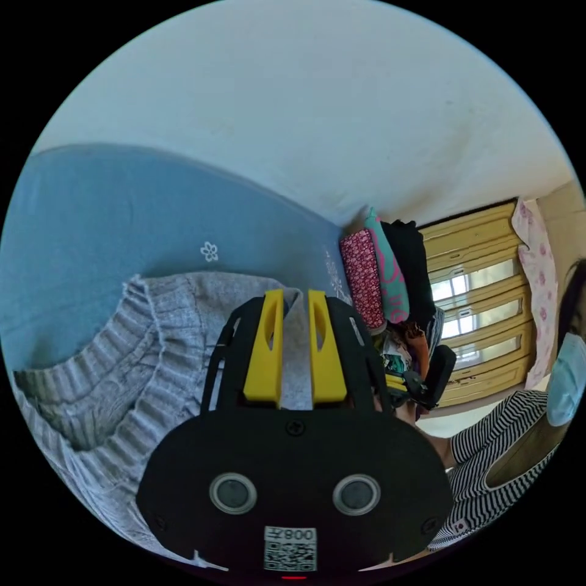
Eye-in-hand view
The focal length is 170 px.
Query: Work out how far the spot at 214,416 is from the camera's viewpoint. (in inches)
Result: approx. 2 inches
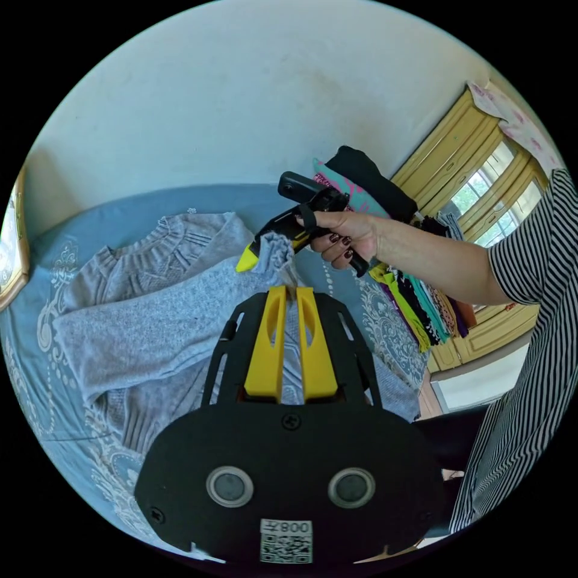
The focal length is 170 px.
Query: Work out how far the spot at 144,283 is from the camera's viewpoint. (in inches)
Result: approx. 11 inches
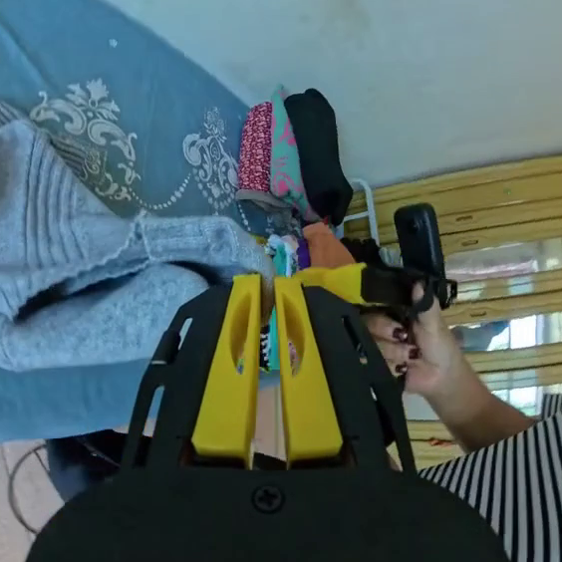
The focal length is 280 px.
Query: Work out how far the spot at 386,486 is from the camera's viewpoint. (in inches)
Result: approx. 2 inches
